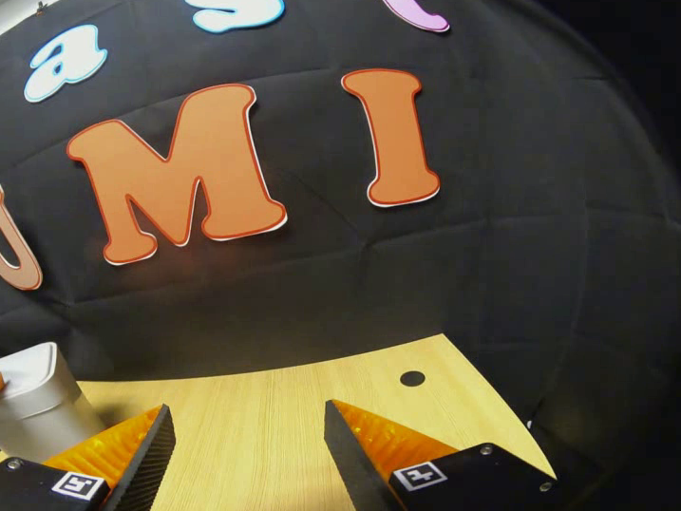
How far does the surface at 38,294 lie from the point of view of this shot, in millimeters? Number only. 412
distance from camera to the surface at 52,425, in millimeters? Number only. 211
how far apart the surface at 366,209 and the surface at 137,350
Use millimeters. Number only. 584
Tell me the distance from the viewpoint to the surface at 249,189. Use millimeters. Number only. 482
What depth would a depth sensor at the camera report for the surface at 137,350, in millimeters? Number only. 519
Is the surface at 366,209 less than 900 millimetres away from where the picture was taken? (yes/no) yes
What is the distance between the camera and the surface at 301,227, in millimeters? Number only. 534
